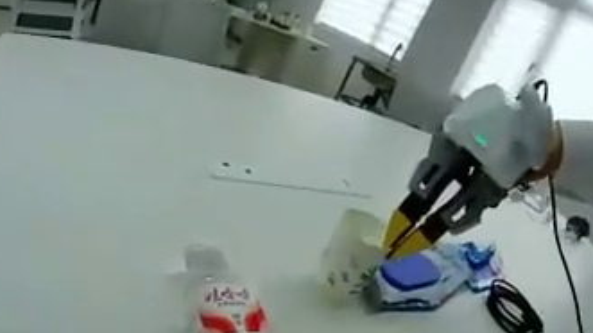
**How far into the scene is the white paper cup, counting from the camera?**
14.1in

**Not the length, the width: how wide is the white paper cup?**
1.9in

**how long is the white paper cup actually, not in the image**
3.7in

